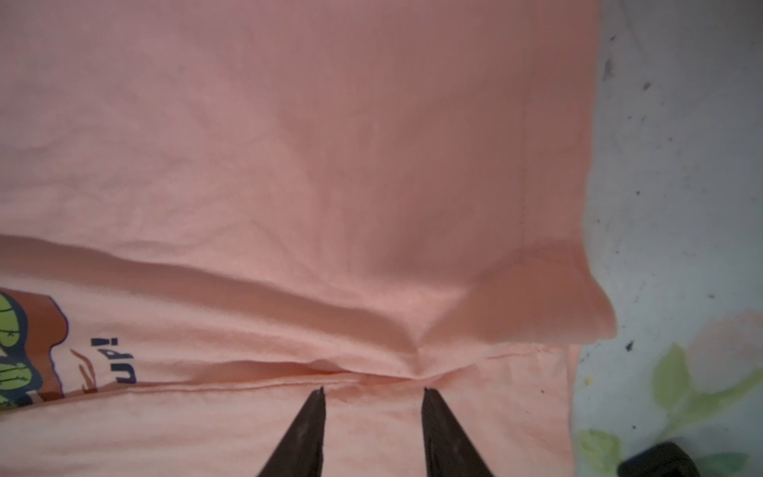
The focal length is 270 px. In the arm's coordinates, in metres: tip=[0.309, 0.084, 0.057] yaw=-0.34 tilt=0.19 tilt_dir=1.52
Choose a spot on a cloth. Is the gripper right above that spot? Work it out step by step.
Cloth: pixel (292, 184)
Going straight down, the gripper lands at: (376, 335)
Error right in the picture: about -0.037 m
Error up in the picture: about 0.068 m
Picture right, in the arm's axes = (cos(yaw), sin(yaw)) = (cos(-0.34), sin(-0.34)) = (0.943, -0.333)
Picture up, in the arm's axes = (-sin(yaw), cos(yaw)) = (0.333, 0.943)
Move = error right * picture right + error up * picture up = -0.037 * (0.943, -0.333) + 0.068 * (0.333, 0.943) = (-0.012, 0.076) m
Goal = tip + move = (0.309, 0.084) + (-0.012, 0.076) = (0.297, 0.160) m
Length of the move = sqrt((-0.012)^2 + 0.076^2) = 0.077 m
Lined up (within 0.02 m)? 0.077 >= 0.02, so no
